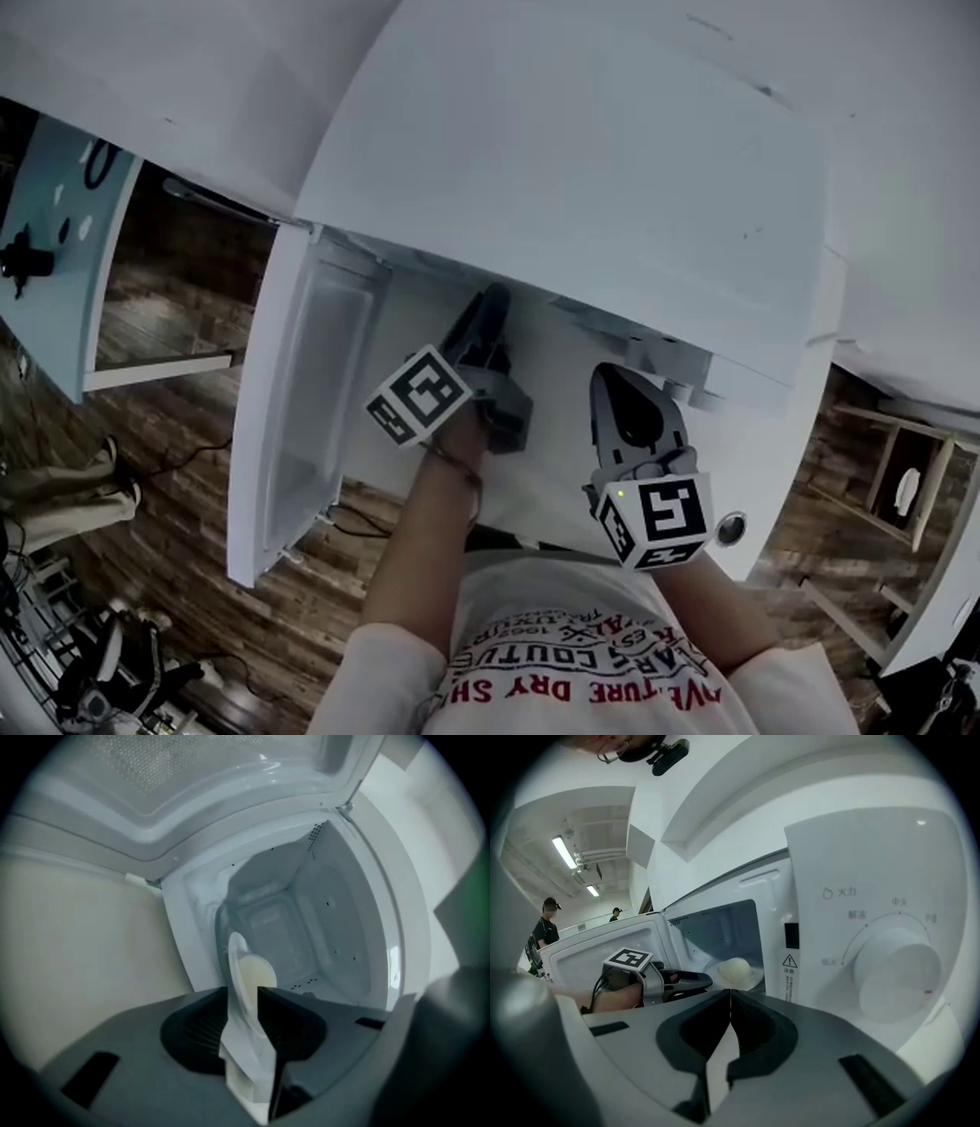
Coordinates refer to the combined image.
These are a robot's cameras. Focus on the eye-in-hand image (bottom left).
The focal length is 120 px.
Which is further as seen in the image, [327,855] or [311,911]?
[311,911]

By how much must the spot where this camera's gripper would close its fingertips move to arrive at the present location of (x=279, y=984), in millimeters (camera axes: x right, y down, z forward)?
(98, 117, 223)

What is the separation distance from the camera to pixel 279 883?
0.280 meters

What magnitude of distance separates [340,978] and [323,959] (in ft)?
0.241

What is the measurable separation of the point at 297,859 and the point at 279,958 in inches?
10.55

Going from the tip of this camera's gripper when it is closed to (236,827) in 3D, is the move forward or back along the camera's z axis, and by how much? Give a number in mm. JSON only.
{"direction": "back", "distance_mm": 30}

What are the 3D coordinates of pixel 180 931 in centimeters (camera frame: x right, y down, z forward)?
(-6.5, 0.1, 10.7)

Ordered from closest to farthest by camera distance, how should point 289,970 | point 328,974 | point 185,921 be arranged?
point 185,921, point 328,974, point 289,970

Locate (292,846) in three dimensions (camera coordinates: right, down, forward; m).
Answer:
(0.065, -0.114, 0.130)

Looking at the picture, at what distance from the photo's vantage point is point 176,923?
0.107 metres

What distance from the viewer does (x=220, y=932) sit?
15.4cm

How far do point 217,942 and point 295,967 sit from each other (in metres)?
0.288

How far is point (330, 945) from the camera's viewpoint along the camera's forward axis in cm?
23.1

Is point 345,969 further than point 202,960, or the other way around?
point 345,969

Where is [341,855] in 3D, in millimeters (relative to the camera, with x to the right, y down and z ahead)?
(108, -83, 93)

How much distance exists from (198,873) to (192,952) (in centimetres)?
8.3

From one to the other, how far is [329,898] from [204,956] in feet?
0.694

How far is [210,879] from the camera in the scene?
0.141 m

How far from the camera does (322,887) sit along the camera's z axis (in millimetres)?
170

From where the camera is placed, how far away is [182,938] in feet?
0.352

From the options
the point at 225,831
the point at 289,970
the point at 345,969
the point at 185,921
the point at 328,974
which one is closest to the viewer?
the point at 225,831

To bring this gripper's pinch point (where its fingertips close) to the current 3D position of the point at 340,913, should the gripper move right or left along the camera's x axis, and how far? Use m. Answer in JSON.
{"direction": "right", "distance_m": 0.148}

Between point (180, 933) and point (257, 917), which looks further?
point (257, 917)

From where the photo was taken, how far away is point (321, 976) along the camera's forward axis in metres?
0.283

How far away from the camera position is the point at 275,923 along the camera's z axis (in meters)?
0.338

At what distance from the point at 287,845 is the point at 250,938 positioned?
255mm

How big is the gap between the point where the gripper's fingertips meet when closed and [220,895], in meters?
0.154
